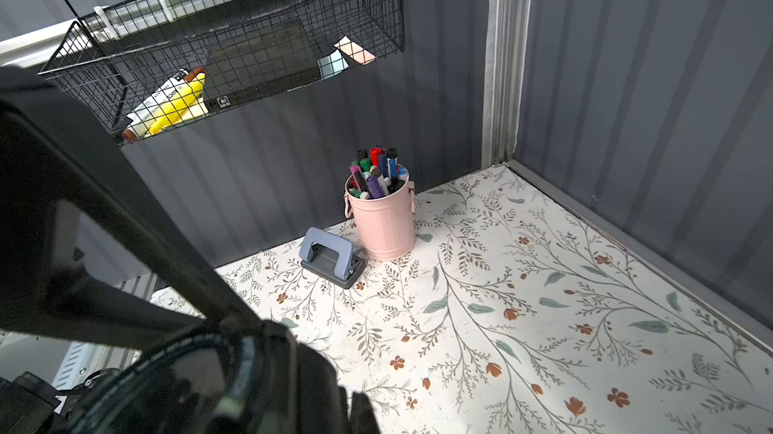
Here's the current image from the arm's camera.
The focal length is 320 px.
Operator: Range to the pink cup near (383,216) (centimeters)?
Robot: 45.2 cm.
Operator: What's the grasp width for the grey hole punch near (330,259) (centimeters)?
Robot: 6.9 cm.
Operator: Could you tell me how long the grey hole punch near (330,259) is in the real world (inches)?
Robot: 4.4 in.
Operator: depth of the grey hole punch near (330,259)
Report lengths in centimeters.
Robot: 51.7 cm.
